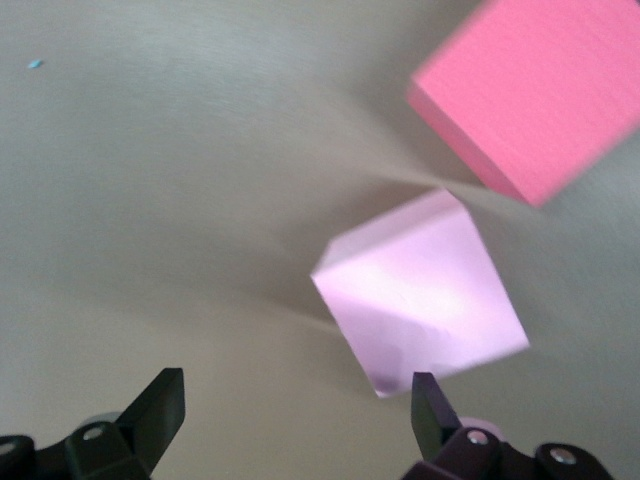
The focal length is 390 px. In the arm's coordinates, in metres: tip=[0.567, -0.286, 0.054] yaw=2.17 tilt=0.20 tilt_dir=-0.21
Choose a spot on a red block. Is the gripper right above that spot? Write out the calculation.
Red block: pixel (540, 89)
Where the gripper would land: (320, 329)
Error right in the picture ~ 0.083 m
Error up in the picture ~ 0.116 m
Picture right, in the arm's axes = (cos(yaw), sin(yaw)) = (cos(2.17), sin(2.17)) = (-0.564, 0.826)
Picture up, in the arm's axes = (-sin(yaw), cos(yaw)) = (-0.826, -0.564)
Move = error right * picture right + error up * picture up = 0.083 * (-0.564, 0.826) + 0.116 * (-0.826, -0.564) = (-0.143, 0.003) m
New position = tip + move = (0.567, -0.286) + (-0.143, 0.003) = (0.424, -0.283) m
Length of the move = sqrt((-0.143)**2 + 0.003**2) = 0.143 m
Lined up (within 0.02 m)? 0.143 >= 0.02, so no
